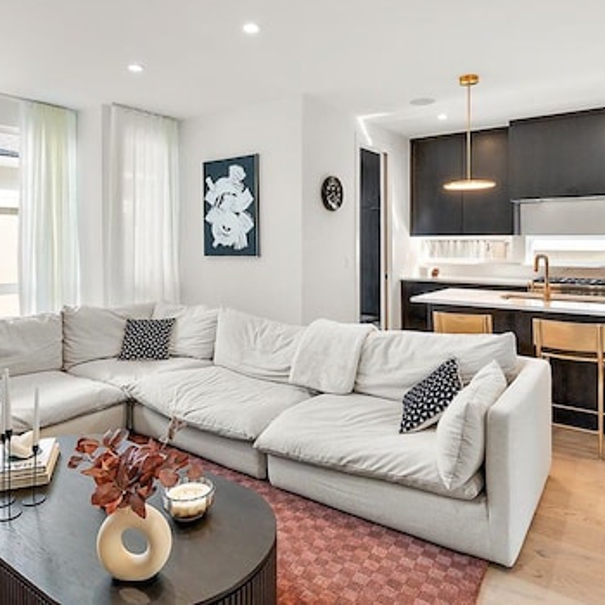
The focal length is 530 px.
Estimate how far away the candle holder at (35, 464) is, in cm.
214.5
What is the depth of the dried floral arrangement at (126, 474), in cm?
157.3
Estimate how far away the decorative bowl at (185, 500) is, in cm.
190.3
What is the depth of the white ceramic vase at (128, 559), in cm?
156.4
